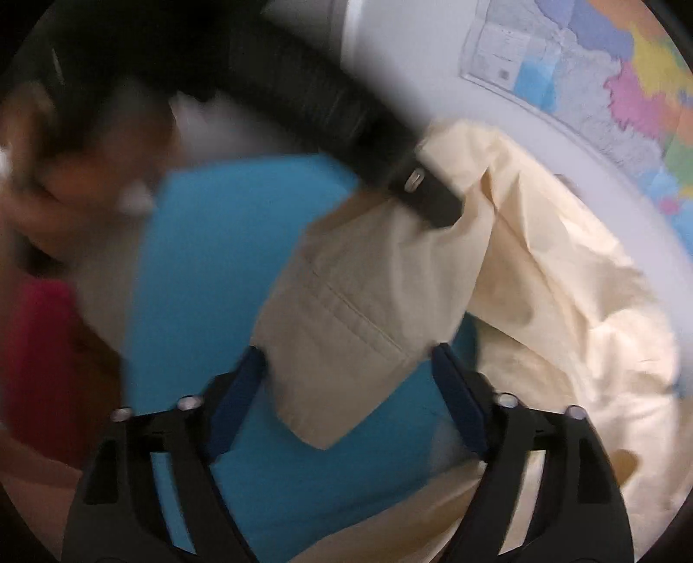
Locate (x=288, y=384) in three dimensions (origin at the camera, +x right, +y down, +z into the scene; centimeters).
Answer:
(-2.7, 4.7, 11.1)

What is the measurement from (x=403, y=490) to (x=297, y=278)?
0.144 meters

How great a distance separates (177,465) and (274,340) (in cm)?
7.3

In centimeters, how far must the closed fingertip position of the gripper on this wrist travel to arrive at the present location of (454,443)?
10.8

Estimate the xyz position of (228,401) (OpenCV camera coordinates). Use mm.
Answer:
(-40, 40, 75)

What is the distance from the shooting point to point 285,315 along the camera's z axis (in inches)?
4.39

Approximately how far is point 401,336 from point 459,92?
2.148ft

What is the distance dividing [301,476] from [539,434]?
131 mm

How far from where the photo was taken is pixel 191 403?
6.8 cm

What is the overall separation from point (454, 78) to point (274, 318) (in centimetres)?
67.9

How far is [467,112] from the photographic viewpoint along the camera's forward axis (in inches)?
19.55

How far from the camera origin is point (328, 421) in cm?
10.8

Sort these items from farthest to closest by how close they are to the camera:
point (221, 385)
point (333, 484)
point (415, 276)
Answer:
point (333, 484) > point (415, 276) > point (221, 385)

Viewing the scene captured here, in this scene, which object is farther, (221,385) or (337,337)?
(337,337)

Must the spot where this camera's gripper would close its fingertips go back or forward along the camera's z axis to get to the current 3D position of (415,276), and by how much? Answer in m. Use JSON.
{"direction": "back", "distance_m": 0.029}

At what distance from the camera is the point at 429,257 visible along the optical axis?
0.102 metres

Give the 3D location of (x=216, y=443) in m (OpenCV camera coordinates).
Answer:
(-0.039, 0.048, 0.061)

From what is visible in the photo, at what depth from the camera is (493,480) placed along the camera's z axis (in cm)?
4.0

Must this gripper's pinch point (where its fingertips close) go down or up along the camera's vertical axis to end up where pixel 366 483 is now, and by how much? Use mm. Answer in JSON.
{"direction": "down", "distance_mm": 87}

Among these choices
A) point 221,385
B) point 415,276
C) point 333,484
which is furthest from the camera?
point 333,484

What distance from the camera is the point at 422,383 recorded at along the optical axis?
7.05 inches

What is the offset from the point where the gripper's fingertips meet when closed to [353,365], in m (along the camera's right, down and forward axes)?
(0.001, -0.002, -0.025)

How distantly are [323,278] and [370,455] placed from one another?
11.7 centimetres

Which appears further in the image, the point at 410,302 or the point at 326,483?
the point at 326,483

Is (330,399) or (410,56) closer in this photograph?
(330,399)

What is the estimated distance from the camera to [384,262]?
98 millimetres

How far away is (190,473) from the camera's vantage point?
0.042m
